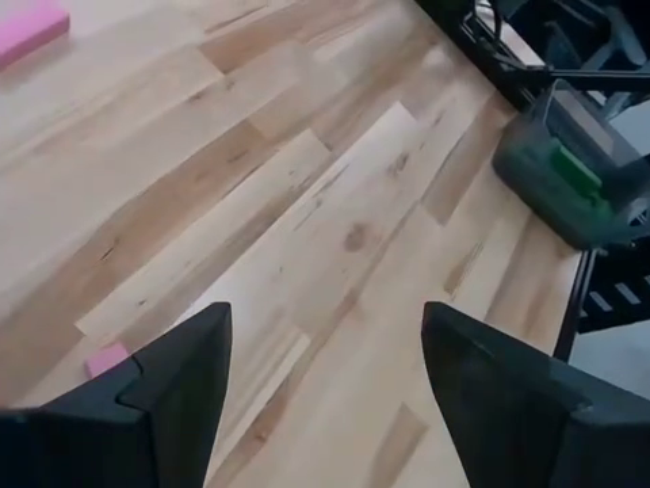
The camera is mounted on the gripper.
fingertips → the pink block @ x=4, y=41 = 34.3 centimeters
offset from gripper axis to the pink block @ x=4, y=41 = 21.9 centimeters left, 8.9 centimeters up
